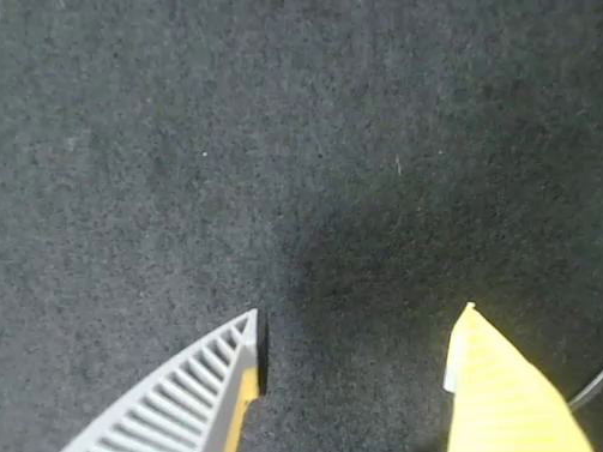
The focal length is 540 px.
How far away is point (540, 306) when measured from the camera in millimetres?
132

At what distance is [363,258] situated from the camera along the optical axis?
0.437 ft

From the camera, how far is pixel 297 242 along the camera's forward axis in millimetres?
134

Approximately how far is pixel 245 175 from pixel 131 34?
43 millimetres

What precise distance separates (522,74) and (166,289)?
9.9 cm

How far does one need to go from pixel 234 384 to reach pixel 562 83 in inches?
3.82

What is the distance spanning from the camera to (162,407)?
0.305ft

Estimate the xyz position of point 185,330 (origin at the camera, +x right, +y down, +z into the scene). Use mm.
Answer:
(-30, 27, 139)

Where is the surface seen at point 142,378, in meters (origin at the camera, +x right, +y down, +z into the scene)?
(-0.042, 0.040, 0.141)

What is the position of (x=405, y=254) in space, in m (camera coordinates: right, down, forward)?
(0.025, 0.007, 0.132)

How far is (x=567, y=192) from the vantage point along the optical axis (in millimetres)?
128

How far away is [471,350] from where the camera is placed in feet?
0.336

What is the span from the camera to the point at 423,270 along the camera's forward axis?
0.132m

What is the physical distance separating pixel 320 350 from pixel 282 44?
0.245 ft

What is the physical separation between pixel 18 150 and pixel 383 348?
10.4 centimetres

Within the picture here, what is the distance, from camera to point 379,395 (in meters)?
0.137

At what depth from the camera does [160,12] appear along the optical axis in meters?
0.129

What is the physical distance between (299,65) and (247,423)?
9.1cm
